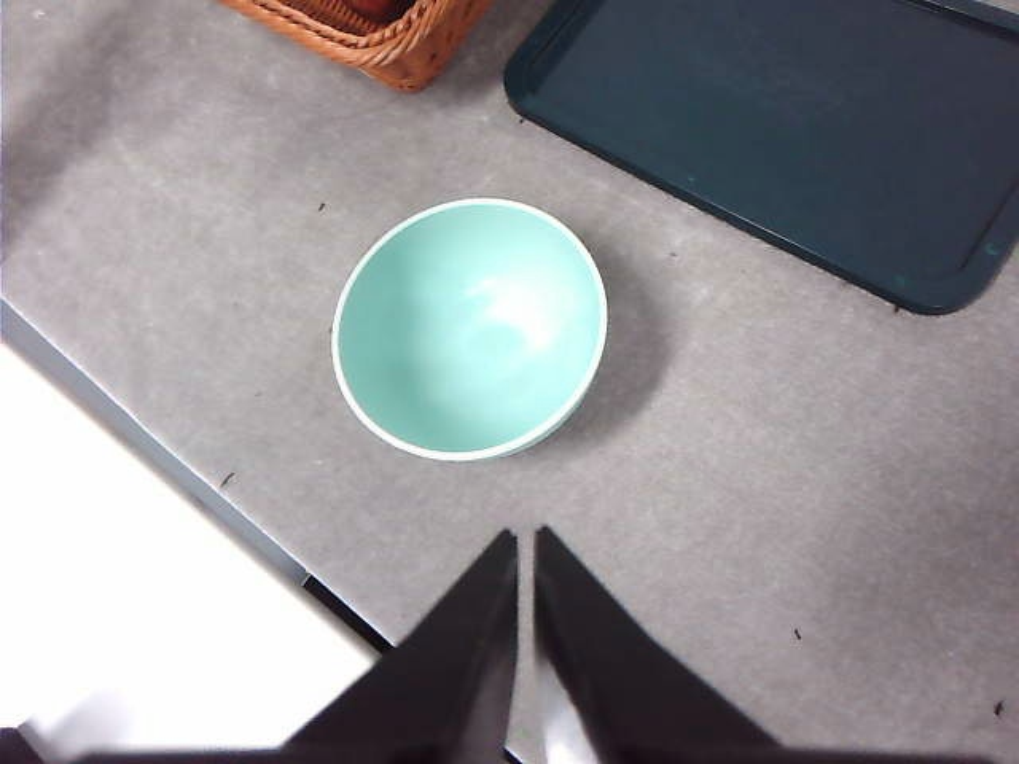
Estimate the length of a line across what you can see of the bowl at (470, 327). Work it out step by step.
Physical size ≈ 11.9 cm
Edges: (333, 330), (605, 330)
Size in the image = 605 - 333 = 272 px
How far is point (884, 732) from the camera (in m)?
0.28
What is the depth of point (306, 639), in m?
0.33
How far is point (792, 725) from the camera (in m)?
0.28
